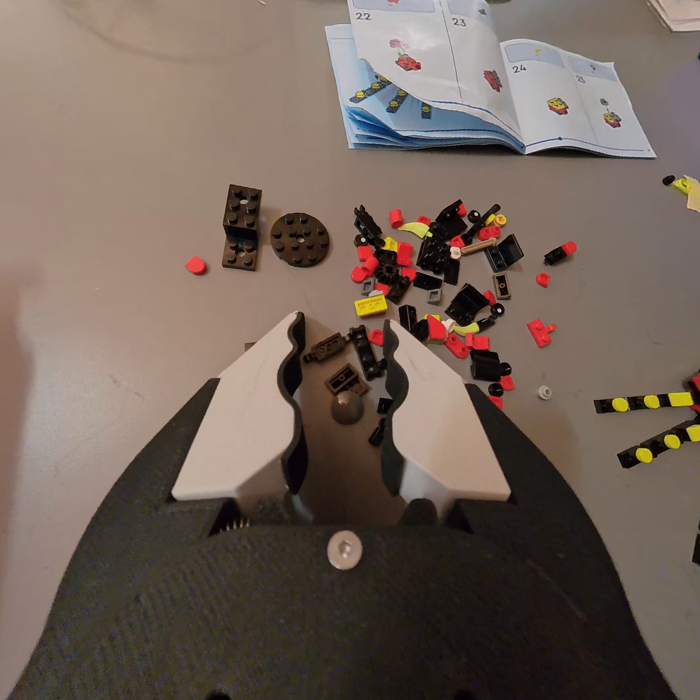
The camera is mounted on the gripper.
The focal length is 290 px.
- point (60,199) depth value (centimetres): 14
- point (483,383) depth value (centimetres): 17
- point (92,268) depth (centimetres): 14
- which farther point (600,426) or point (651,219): point (651,219)
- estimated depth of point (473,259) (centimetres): 19
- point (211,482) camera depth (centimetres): 6
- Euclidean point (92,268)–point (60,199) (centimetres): 4
